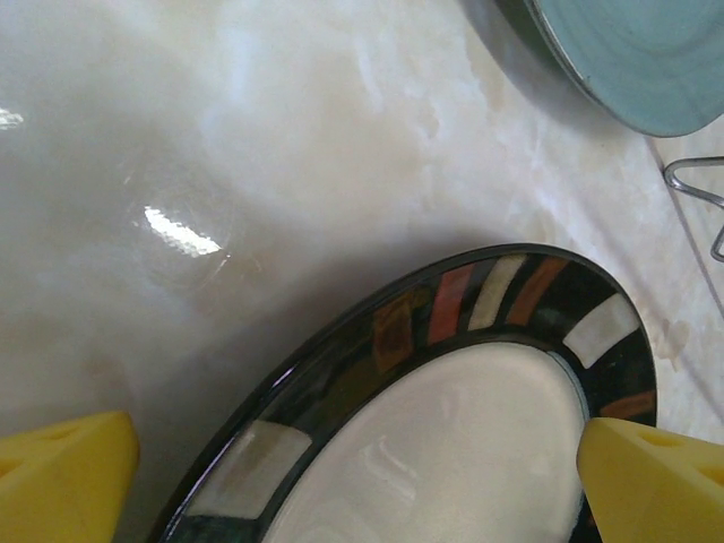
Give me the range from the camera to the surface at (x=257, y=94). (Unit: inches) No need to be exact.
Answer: 4
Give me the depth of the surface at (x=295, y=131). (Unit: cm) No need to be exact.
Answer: 11
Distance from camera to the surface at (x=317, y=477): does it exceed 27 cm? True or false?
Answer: false
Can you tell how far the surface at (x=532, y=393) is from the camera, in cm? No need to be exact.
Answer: 17
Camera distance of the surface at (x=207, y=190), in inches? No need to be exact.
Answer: 4
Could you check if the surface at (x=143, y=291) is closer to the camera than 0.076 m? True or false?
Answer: false
